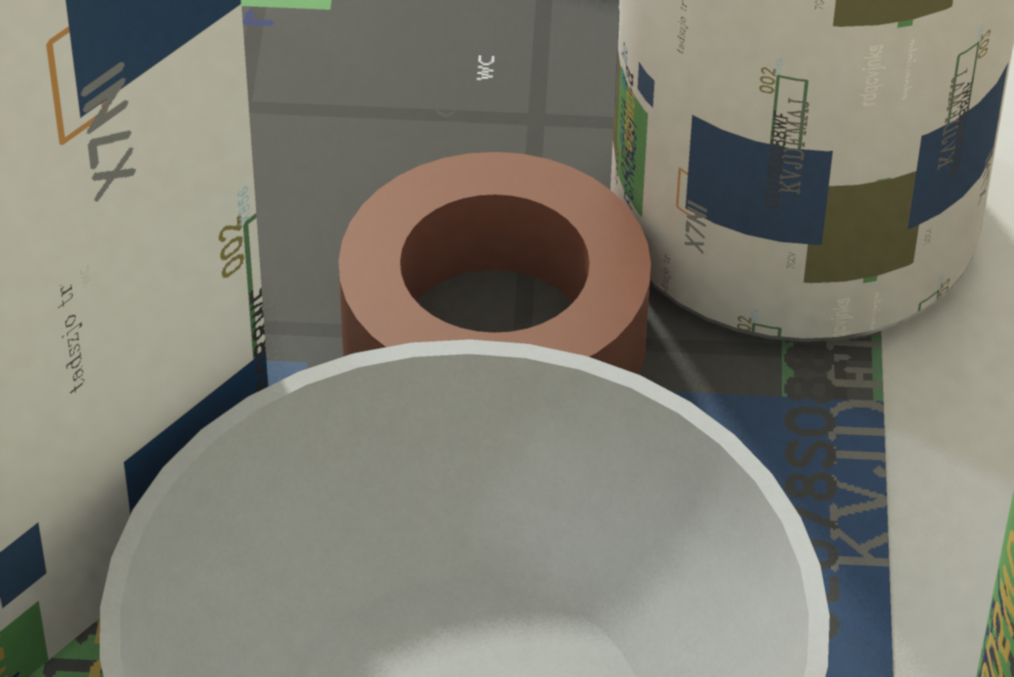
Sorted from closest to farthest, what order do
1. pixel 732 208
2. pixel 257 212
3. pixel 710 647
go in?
pixel 710 647 < pixel 732 208 < pixel 257 212

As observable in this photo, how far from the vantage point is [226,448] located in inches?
19.52

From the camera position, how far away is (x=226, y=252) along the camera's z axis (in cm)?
48.3

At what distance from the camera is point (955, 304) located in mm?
559

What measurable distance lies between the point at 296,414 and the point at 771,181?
8.7cm

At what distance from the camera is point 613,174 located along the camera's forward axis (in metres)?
0.560

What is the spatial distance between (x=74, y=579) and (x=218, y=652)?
2.6 cm

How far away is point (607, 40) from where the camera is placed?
60.3cm

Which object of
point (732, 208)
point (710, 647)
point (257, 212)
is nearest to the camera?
point (710, 647)

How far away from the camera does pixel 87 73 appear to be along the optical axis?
1.420ft

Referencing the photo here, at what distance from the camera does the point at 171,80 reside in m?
0.449

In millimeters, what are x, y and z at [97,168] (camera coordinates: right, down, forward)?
(-57, -24, 446)

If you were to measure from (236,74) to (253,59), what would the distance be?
13.9cm

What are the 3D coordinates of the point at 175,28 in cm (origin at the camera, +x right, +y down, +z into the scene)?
(-4.6, -4.3, 44.3)

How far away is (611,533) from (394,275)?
2.41 inches

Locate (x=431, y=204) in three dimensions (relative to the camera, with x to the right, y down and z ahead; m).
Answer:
(-0.013, -0.023, 0.547)

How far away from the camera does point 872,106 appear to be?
1.660ft

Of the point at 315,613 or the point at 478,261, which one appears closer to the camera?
the point at 315,613

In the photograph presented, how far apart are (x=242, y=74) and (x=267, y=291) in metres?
0.102

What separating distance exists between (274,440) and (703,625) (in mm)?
73

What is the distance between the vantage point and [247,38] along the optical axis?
0.602 m

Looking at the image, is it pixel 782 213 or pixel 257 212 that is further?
pixel 257 212
